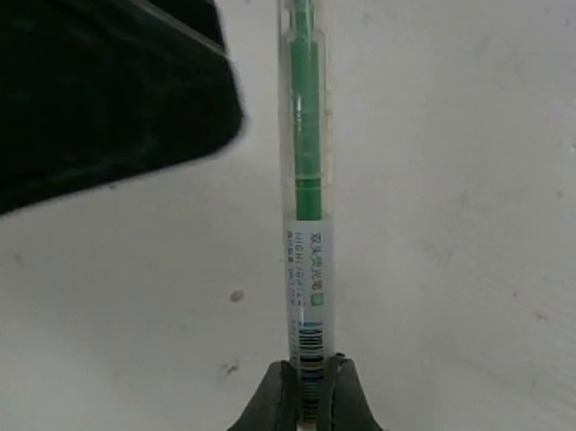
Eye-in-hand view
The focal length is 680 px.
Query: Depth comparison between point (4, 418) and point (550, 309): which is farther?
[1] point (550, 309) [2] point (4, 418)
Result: 2
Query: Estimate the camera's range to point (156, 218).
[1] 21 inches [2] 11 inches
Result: 2
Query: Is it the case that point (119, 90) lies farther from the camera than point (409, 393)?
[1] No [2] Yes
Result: 1
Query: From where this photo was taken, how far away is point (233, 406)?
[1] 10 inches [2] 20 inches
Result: 1
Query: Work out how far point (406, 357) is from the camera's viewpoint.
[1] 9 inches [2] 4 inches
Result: 1
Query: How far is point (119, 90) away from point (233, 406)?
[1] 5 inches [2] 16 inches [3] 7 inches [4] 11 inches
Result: 3
